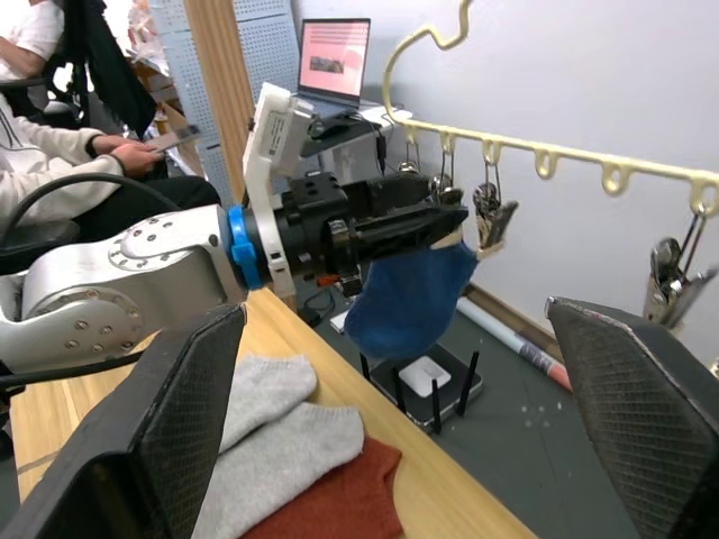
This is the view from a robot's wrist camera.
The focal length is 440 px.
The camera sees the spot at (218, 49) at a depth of 0.451 meters.
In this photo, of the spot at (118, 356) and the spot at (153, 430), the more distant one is the spot at (118, 356).
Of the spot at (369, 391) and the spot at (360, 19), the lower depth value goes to the spot at (369, 391).
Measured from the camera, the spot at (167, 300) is 0.241 meters away.
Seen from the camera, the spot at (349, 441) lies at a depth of 0.365 meters.
